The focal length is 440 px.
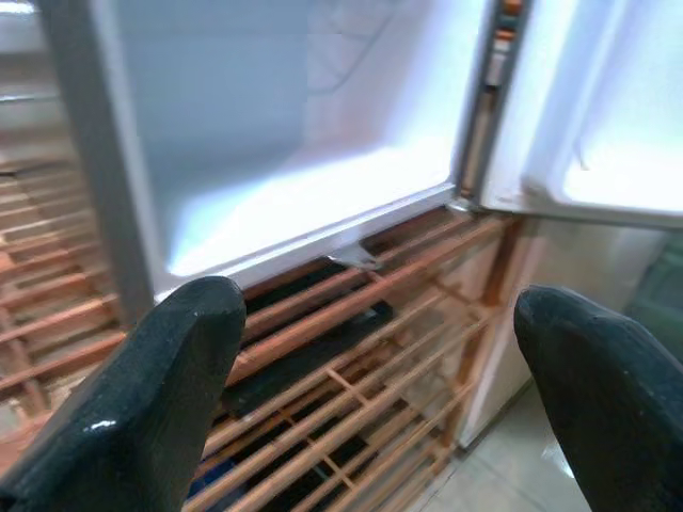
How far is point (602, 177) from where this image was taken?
1.334 feet

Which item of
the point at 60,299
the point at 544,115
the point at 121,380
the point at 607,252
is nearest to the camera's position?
the point at 121,380

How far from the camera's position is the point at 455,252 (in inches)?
18.14

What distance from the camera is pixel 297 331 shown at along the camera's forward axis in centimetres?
33.9

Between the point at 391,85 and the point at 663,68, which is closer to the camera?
the point at 663,68

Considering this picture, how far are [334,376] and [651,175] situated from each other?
38.1cm

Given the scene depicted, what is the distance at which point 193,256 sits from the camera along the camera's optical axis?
12.96 inches

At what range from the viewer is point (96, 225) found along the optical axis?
0.26 metres

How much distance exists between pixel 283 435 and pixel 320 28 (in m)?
0.46

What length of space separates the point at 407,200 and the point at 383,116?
0.14 metres

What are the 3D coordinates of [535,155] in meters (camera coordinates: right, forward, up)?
(0.193, 0.433, 0.103)

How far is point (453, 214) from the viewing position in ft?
1.73

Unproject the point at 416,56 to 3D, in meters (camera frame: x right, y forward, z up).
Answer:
(0.083, 0.485, 0.227)

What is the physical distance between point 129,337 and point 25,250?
1.295 feet

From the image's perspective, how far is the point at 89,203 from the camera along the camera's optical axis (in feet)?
0.81

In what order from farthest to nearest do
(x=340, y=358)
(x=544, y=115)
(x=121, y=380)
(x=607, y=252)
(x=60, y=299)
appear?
(x=607, y=252) > (x=340, y=358) > (x=544, y=115) > (x=60, y=299) > (x=121, y=380)

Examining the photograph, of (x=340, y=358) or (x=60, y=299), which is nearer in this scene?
(x=60, y=299)

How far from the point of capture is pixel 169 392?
0.06m

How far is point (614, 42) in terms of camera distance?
13.75 inches

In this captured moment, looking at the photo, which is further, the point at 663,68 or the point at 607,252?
the point at 607,252

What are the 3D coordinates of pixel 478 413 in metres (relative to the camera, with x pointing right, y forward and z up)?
(0.264, 0.843, -0.303)

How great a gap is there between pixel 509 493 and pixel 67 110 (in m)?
0.98

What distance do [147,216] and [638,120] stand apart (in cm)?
42.2
